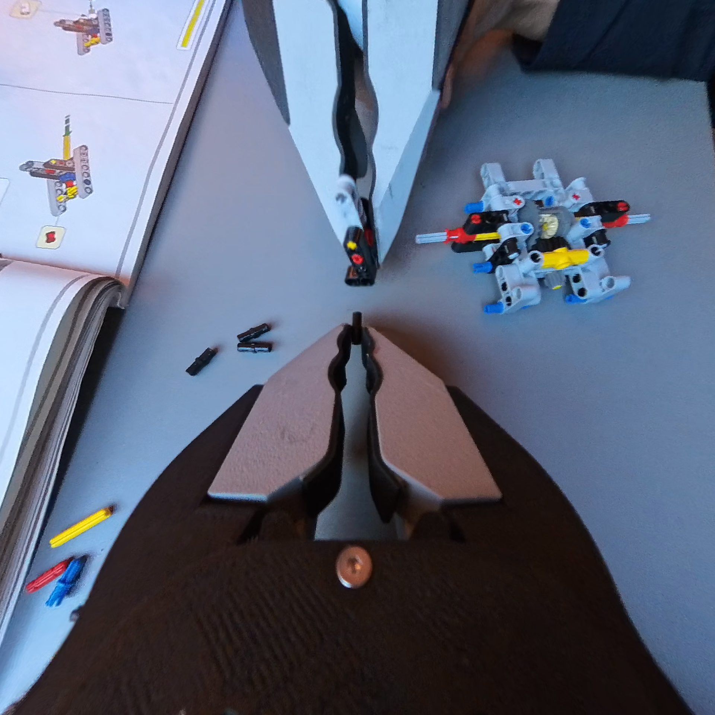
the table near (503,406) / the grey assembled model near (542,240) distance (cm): 8.8
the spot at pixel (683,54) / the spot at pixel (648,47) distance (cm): 2.8
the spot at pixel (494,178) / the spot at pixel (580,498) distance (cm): 16.9
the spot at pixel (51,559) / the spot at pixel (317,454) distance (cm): 14.8
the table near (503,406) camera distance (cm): 15.2
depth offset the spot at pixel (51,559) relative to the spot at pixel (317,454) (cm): 5.6
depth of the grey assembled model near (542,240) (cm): 15.4
